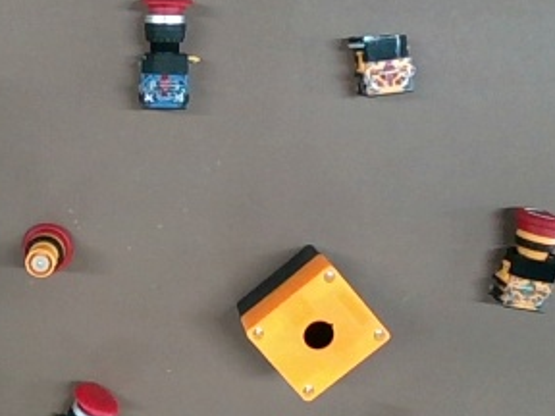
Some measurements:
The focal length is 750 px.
Q1. How much is the distance from the surface at (276, 237) to the surface at (166, 407) (cm)?
A1. 16.4 cm.

Q2. Taking depth into account, what's the distance between the surface at (35, 234) and the surface at (521, 390) (cm)?
A2. 41.2 cm.

Q3. What distance is there between the surface at (266, 266) and the surface at (471, 41) (cm)?
A3. 22.6 cm.

Q4. Distance of the surface at (35, 234) from the lens (cm)?
A4. 54.0 cm.

Q5. The surface at (266, 266) — depth (cm)?
A5. 58.8 cm.

Q6. The surface at (471, 41) is how far from the camera (cm)?
A6. 58.1 cm.

